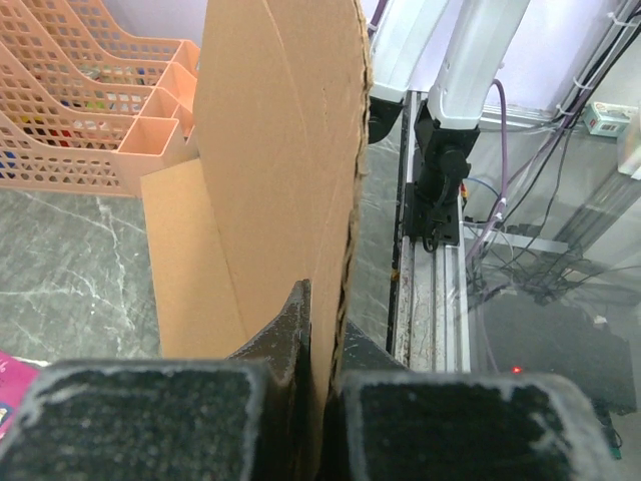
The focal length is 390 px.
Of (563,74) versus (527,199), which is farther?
(563,74)

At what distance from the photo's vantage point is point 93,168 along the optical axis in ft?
1.823

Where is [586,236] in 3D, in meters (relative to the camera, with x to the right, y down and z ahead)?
(0.422, -0.010, 0.613)

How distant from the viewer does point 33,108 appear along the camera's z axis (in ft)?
1.886

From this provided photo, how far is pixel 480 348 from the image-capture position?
491mm

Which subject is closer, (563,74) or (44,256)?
(44,256)

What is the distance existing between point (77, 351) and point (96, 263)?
124 mm

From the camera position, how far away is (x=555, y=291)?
55.2 cm

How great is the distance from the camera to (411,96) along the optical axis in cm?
79.0

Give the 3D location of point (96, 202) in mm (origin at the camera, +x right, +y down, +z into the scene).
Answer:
(-336, -61, 587)

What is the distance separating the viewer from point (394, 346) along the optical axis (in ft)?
1.540

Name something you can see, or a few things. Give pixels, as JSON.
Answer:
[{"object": "upright cardboard panel", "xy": [271, 150]}]

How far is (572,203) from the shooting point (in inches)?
25.87

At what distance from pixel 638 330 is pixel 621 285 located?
0.071m

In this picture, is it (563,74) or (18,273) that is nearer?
(18,273)

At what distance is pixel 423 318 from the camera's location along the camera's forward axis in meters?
0.489

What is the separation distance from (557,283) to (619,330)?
9.3 cm

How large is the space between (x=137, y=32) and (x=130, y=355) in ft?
2.218
